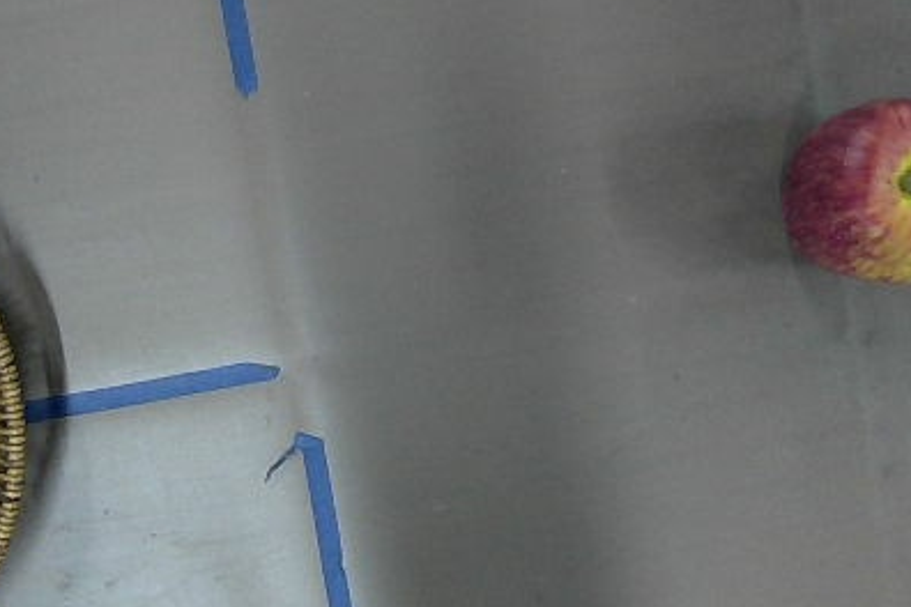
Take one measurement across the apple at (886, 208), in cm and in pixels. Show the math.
Physical size ≈ 6.8 cm
Edges: (886, 102), (886, 281)
Apparent size = 281 − 102 = 179 px
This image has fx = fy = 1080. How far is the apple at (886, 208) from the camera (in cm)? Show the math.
Distance from the camera = focal length × physical size ÷ apparent size = 1080 × 6.8 ÷ 179 = 41.0 cm
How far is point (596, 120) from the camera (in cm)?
45.7
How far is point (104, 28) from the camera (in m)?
0.459
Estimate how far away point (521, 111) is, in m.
0.458
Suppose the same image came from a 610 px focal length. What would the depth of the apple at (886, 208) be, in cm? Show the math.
Distance from the camera = focal length × physical size ÷ apparent size = 610 × 6.8 ÷ 179 = 23.2 cm
